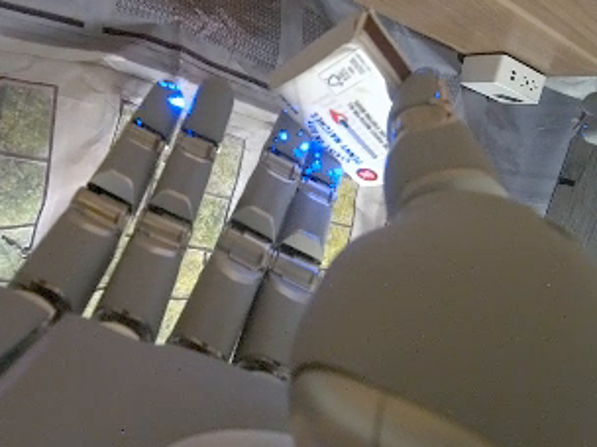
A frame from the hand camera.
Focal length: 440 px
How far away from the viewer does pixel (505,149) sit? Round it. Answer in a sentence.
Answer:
The depth at pixel (505,149) is 95 centimeters.
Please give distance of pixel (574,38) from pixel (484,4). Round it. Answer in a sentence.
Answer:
The vector from pixel (574,38) to pixel (484,4) has a length of 15 centimeters.
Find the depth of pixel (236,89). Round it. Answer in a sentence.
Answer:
Along the camera's viewing axis, pixel (236,89) is 54 centimeters out.
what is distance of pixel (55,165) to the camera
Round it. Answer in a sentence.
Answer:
Pixel (55,165) is at a depth of 41 centimeters.
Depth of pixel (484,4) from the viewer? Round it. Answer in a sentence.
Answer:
The depth at pixel (484,4) is 62 centimeters.
